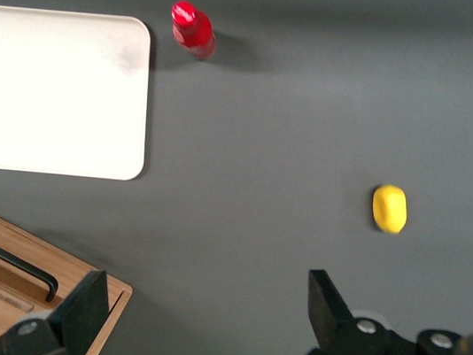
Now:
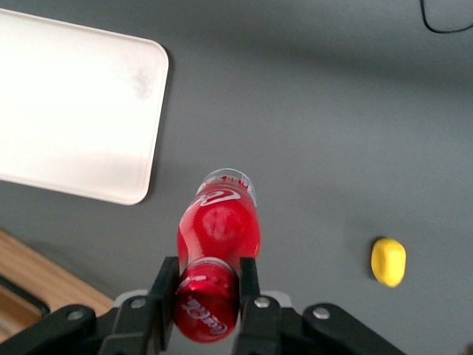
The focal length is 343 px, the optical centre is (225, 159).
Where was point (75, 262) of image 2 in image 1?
[81, 245]
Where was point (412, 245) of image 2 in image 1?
[411, 189]
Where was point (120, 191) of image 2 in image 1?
[116, 167]
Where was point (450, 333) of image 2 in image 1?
[464, 278]
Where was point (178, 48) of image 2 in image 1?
[158, 21]
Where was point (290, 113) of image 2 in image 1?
[272, 72]
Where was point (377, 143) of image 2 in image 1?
[361, 92]
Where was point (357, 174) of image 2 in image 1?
[346, 125]
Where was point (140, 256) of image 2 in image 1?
[143, 232]
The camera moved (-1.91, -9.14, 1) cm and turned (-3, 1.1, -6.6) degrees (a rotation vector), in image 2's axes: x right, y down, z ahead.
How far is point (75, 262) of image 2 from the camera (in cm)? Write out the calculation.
In image 1: (81, 245)
Lens distortion: small
Without the rotation = (81, 245) rotated by (3, -1.1, 6.6) degrees = (67, 209)
Parallax in y = 209 − 262 = -53 px
Pixels from centre = 209 − 159 = 50 px
Depth = (focal length × move down − pixels from centre × move ahead) ÷ parallax = (343 × (-9.14) − 50 × 1) ÷ (-53) = (-3135.02 − 50) ÷ (-53) = -3185.02 ÷ (-53) = 60.1 cm
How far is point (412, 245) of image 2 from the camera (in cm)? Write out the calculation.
In image 1: (411, 189)
Lens distortion: small
Without the rotation = (411, 189) rotated by (3, -1.1, 6.6) degrees = (398, 191)
Parallax in y = 191 − 245 = -54 px
Pixels from centre = 191 − 159 = 32 px
Depth = (focal length × move down − pixels from centre × move ahead) ÷ parallax = (343 × (-9.14) − 32 × 1) ÷ (-54) = (-3135.02 − 32) ÷ (-54) = -3167.02 ÷ (-54) = 58.6 cm
